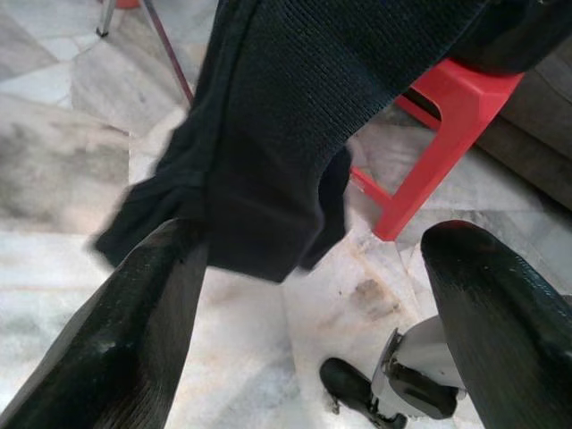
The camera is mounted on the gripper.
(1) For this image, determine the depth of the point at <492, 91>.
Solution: about 24.1 inches
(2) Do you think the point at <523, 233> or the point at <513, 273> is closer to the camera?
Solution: the point at <513, 273>
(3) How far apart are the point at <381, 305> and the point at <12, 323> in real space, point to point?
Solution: about 29.1 inches
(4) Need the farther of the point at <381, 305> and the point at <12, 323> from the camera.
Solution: the point at <381, 305>
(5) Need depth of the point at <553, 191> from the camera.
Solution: about 38.0 inches
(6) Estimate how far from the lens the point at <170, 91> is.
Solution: about 37.7 inches
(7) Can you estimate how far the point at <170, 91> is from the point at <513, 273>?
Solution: about 40.1 inches
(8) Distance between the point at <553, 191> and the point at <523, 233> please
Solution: about 6.1 inches
